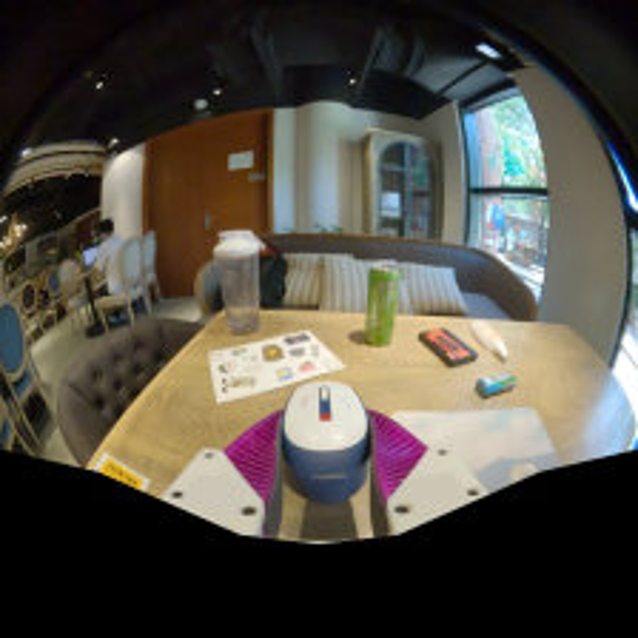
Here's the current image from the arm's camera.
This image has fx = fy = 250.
Along the viewing direction, how far away is point (197,263)? ~2.99 m
Along the viewing direction, how far away is point (428,286)? ~1.24 m
Along the viewing direction, how far away is point (252,206)? ~2.80 m
Along the viewing direction, how far away is point (140,388)? ~0.62 m
Along the viewing direction, how far away is point (374,223)? ~2.41 m
Along the viewing direction, how far away is point (203,380)? ~0.38 m
